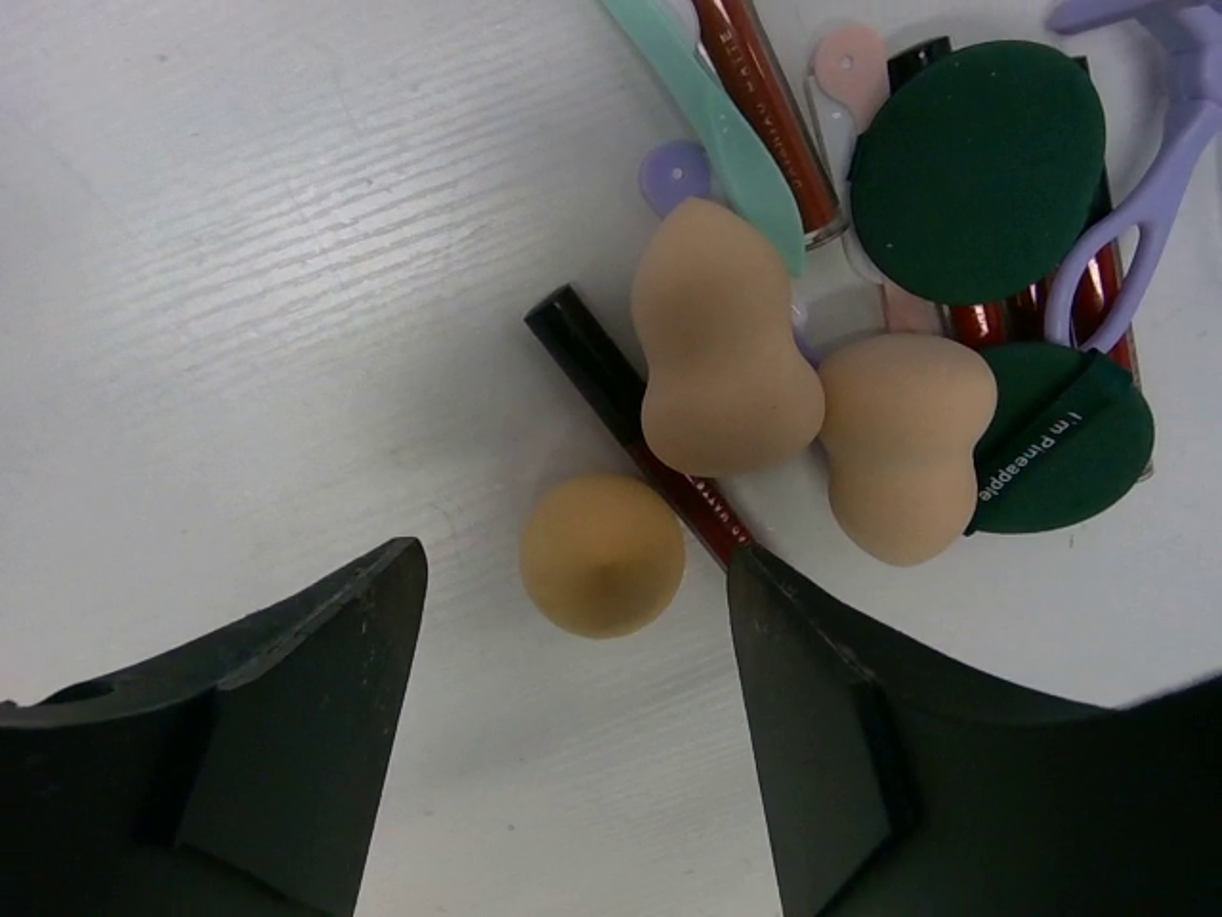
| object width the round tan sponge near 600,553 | 39 mm. |
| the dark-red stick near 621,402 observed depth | 172 mm. |
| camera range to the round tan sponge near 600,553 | 165 mm. |
